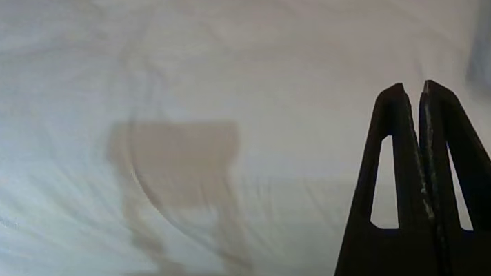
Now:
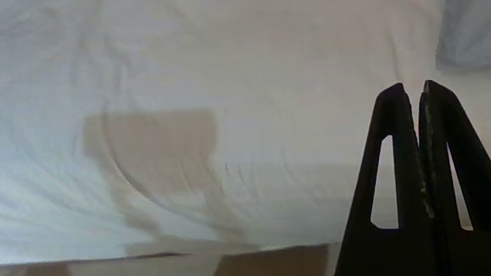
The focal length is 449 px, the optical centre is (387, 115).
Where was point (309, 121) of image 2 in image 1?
[333, 138]
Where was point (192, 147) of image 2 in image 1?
[212, 157]
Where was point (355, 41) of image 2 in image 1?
[384, 68]
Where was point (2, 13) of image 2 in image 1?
[56, 33]
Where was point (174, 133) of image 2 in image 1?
[196, 143]
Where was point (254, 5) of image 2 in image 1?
[289, 34]
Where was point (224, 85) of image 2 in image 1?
[251, 101]
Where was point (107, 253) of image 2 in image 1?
out of view
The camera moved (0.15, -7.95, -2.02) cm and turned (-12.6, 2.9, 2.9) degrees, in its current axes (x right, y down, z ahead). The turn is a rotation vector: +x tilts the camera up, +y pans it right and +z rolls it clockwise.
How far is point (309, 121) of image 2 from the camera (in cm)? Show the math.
Same point in image 1: (333, 138)
Lens distortion: small
Corrected for the turn = (333, 138) rotated by (12.6, -2.9, -2.9) degrees = (308, 42)
Shift in y = 42 - 121 = -79 px
Pixels from centre = 42 - 115 = -73 px
Depth = (focal length * move down - pixels from centre * move ahead) / shift = (449 * (-7.95) - (-73) * (-2.02)) / (-79) = (-3569.55 - 147.46) / (-79) = -3717.01 / (-79) = 47.1 cm
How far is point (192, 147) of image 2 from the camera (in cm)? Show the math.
Same point in image 1: (212, 157)
Lens distortion: small
Corrected for the turn = (212, 157) rotated by (12.6, -2.9, -2.9) degrees = (185, 67)
Shift in y = 67 - 147 = -80 px
Pixels from centre = 67 - 115 = -48 px
Depth = (focal length * move down - pixels from centre * move ahead) / shift = (449 * (-7.95) - (-48) * (-2.02)) / (-80) = (-3569.55 - 96.96) / (-80) = -3666.51 / (-80) = 45.8 cm
